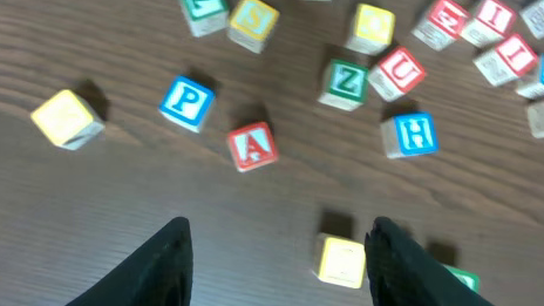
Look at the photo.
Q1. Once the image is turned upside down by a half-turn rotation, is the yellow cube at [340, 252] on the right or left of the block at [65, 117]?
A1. left

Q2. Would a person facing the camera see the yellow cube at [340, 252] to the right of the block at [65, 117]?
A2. no

